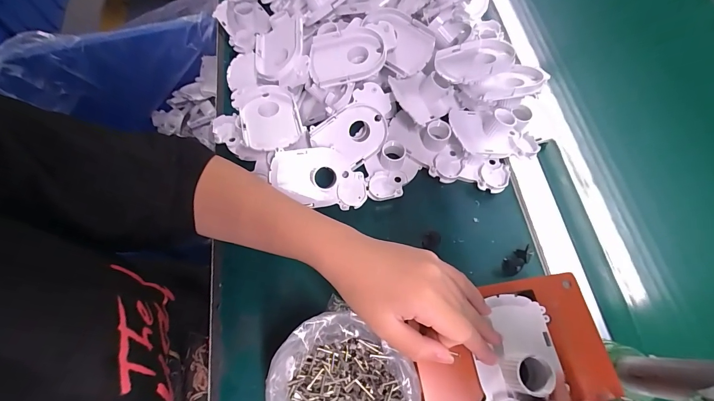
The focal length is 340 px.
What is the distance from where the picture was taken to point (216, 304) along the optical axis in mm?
342

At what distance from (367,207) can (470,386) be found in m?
0.198

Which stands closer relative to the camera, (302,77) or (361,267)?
(361,267)

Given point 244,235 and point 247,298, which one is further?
point 247,298

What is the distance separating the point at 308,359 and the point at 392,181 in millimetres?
211

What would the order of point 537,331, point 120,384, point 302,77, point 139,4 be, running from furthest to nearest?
point 139,4 → point 302,77 → point 537,331 → point 120,384

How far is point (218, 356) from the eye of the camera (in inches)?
12.72

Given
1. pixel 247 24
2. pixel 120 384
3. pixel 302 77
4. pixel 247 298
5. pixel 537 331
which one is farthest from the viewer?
pixel 247 24

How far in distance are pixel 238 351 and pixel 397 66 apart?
341 mm

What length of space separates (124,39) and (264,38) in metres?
0.415

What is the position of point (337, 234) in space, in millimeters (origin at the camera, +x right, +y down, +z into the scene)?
(-15, 27, 267)

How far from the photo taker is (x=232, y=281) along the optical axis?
0.352 metres

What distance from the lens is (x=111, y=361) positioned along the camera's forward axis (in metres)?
0.202

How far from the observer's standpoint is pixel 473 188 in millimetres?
396

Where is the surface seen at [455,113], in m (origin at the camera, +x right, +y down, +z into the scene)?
(0.117, -0.103, 0.401)

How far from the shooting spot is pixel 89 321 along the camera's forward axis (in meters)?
0.199

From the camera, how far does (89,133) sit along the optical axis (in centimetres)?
25.0

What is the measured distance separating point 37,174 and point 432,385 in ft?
1.006

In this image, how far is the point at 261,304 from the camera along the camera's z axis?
343 mm

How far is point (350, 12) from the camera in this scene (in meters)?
0.409

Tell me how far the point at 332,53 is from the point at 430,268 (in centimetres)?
27.5

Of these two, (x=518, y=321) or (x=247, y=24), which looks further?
(x=247, y=24)

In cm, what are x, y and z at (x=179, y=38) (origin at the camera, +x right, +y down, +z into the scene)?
(-35.2, -32.3, 67.0)
